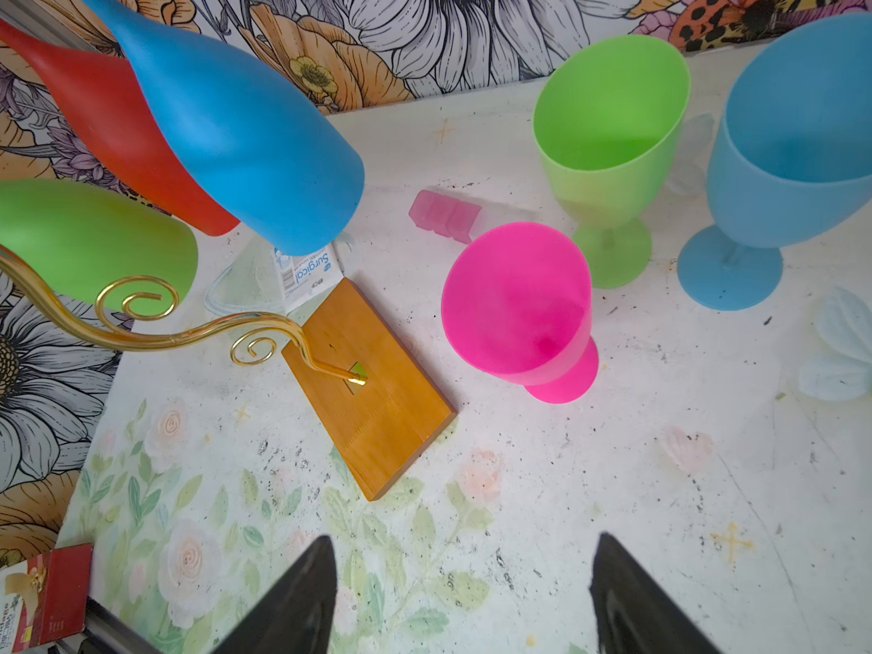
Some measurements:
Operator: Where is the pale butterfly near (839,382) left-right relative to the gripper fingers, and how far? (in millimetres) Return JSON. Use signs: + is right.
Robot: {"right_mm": 274}
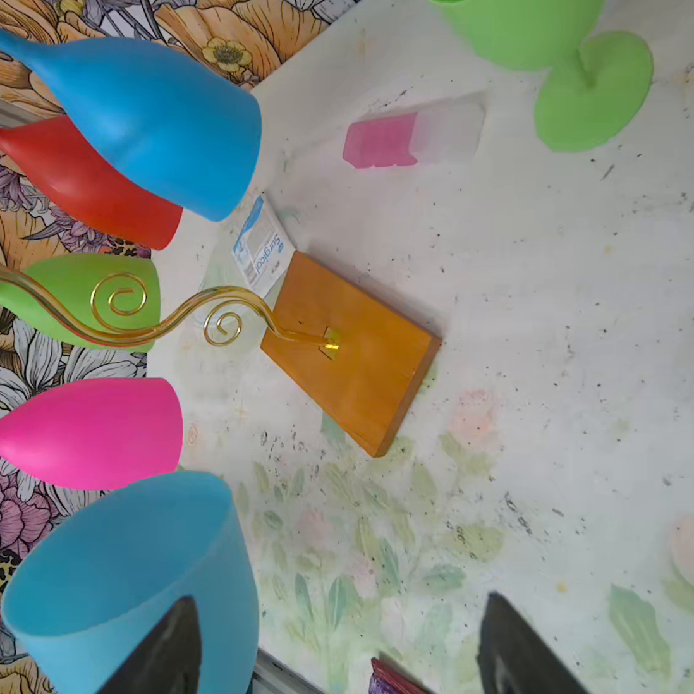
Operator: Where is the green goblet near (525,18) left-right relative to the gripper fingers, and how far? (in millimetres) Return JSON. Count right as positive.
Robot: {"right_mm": 86}
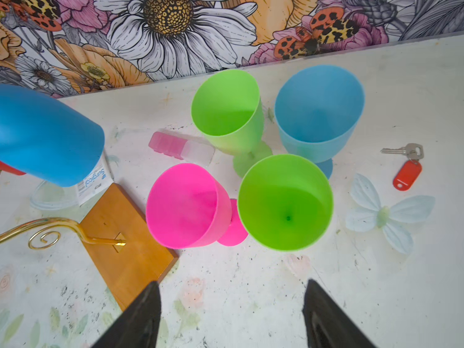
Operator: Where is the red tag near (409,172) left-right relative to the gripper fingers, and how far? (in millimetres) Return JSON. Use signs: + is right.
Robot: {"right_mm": 260}
